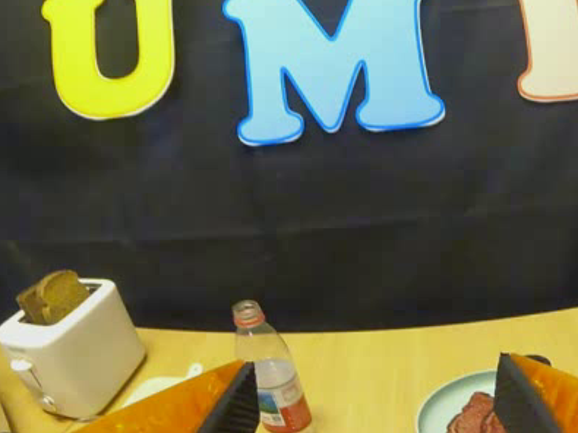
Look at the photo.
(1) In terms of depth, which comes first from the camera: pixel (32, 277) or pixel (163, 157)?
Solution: pixel (163, 157)
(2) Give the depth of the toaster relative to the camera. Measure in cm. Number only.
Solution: 56.7
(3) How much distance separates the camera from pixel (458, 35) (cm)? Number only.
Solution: 67.3
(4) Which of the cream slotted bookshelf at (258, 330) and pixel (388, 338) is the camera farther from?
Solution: Cream slotted bookshelf not found
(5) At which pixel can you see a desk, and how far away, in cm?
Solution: (370, 392), 57.2 centimeters
